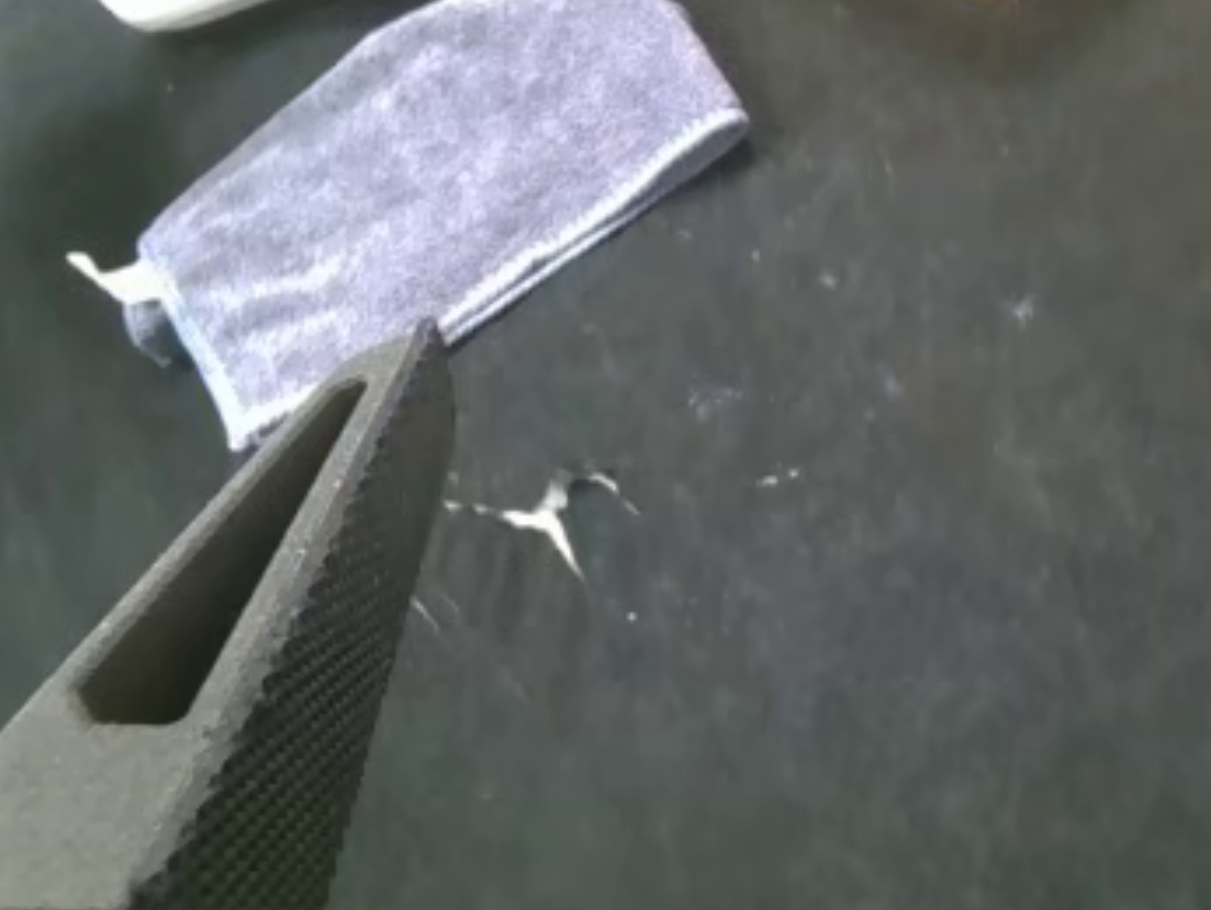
(1) Give me a length estimate for the grey towel. Give it in cm. Answer in a sentence.
Solution: In the real world, the longest dimension of the grey towel is about 17.0 cm.
(2) Could you estimate how far the grey towel is from the camera? Give it in cm. Answer in a sentence.
Solution: The grey towel sits 32.7 cm from the camera.
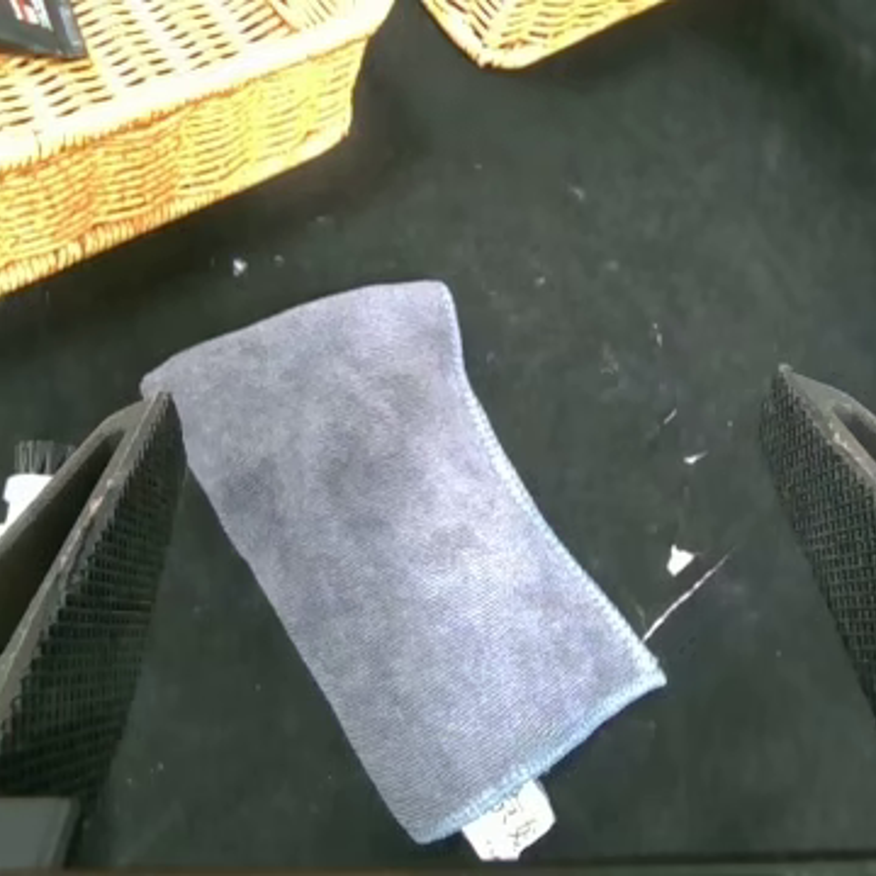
(3) Give me a length estimate for the cloth. Give it in cm. Answer in a sentence.
Solution: In the real world, the longest dimension of the cloth is about 16.7 cm.
(4) Could you estimate how far the cloth is from the camera? Give it in cm. Answer in a sentence.
Solution: The cloth sits 24.5 cm from the camera.
